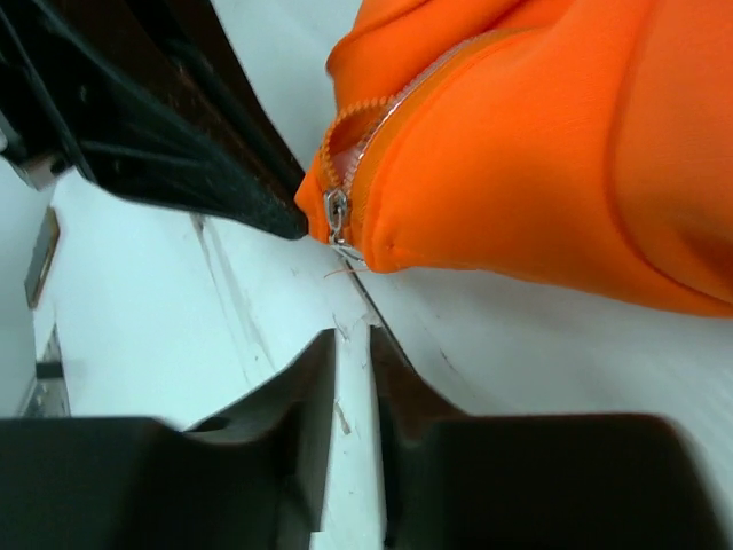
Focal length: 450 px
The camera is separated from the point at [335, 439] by 24.3 cm.
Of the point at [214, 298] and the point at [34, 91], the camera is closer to the point at [34, 91].
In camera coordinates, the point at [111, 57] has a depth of 12.4 cm.
